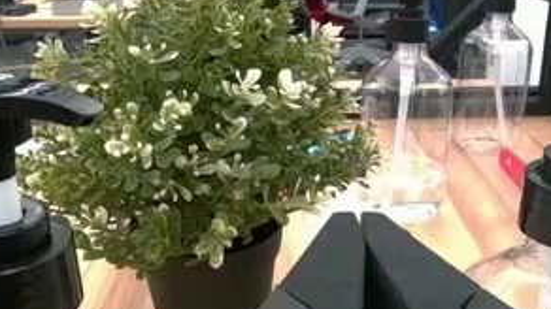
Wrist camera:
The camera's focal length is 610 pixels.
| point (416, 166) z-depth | 493 mm |
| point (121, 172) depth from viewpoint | 267 mm |
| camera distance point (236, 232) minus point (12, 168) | 143 mm |
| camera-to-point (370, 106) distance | 491 mm |
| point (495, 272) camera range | 201 mm |
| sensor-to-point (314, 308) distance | 70 mm |
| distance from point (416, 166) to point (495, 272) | 297 mm |
